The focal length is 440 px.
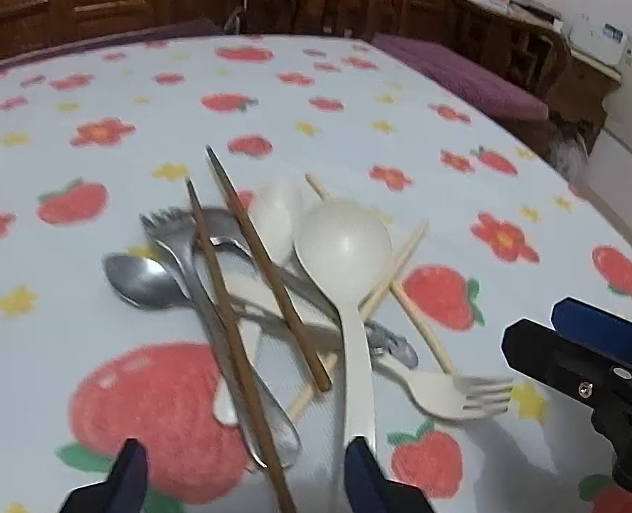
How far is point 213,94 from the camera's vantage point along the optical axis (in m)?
0.418

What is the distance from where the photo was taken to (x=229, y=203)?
0.270 metres

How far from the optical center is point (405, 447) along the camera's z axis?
17.1 centimetres

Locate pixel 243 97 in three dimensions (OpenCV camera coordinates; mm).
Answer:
(-67, -164, 421)

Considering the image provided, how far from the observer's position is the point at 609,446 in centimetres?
18.9

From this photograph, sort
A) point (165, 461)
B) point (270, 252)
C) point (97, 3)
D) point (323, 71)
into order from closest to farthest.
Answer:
point (165, 461) < point (270, 252) < point (323, 71) < point (97, 3)

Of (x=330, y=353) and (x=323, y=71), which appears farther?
(x=323, y=71)

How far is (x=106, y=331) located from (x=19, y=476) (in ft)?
0.264

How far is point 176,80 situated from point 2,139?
199 millimetres

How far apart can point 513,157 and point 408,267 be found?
273mm

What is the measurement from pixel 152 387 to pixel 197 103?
1.013 ft

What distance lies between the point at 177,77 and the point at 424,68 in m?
0.714

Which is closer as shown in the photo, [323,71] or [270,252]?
[270,252]

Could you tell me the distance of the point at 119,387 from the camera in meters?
0.167

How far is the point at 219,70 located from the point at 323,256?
352 millimetres

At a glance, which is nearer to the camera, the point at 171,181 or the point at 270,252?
the point at 270,252

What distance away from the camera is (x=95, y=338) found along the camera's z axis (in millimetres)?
183

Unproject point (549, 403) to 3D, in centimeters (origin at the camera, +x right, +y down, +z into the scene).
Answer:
(13.0, 7.2, 20.4)

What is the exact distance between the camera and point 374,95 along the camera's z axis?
486 millimetres

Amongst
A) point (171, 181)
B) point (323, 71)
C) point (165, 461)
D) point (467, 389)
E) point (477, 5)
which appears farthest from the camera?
point (477, 5)

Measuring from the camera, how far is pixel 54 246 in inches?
8.81

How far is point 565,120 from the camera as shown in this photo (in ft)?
4.529

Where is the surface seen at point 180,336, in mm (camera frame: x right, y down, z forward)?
(-63, 37, 193)
